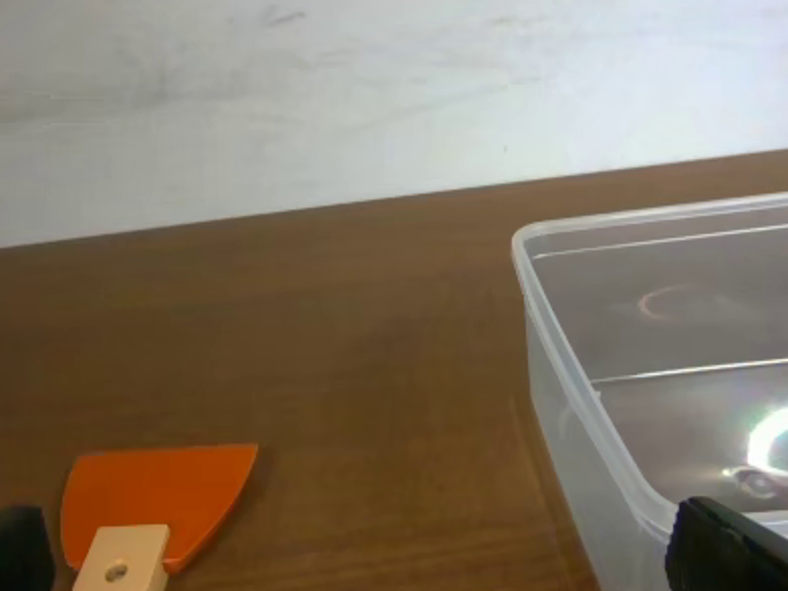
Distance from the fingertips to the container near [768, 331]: 0.34 m.
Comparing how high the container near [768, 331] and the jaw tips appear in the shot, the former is higher.
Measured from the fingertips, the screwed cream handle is 0.22 m away.
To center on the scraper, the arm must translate left.
